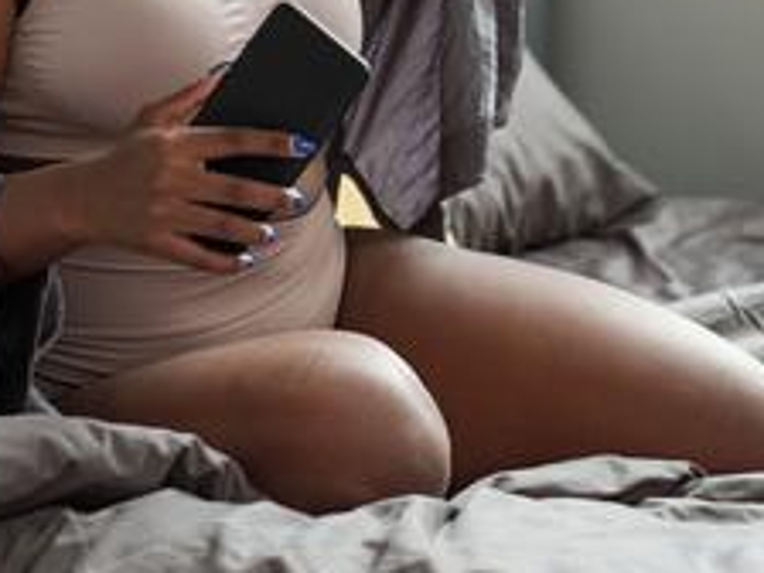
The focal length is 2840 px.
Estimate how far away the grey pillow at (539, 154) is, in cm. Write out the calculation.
Opposite edges: (523, 62), (652, 204)
Real size ≈ 18.3 cm
Apparent size = √((652 - 523)² + (204 - 62)²) = 192 px
Depth = focal length × real size / apparent size = 2840 × 18.3 / 192 = 270.7 cm
